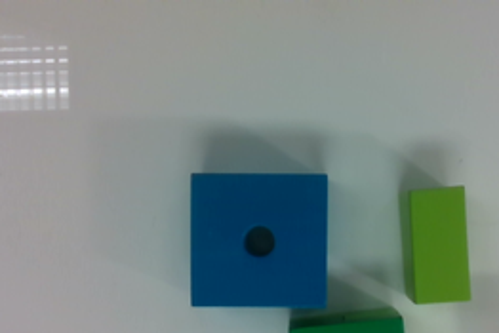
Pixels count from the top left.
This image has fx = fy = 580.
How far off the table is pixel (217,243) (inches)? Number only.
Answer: 1.1
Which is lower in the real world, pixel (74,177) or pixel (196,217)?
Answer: pixel (74,177)
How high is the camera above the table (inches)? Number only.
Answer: 12.9
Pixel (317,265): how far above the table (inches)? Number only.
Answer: 1.1
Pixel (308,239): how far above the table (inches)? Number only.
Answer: 1.1
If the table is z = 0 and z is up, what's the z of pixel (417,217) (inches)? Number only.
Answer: 1.1
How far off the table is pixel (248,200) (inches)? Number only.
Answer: 1.1
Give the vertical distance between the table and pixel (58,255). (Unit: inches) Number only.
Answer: 0.0
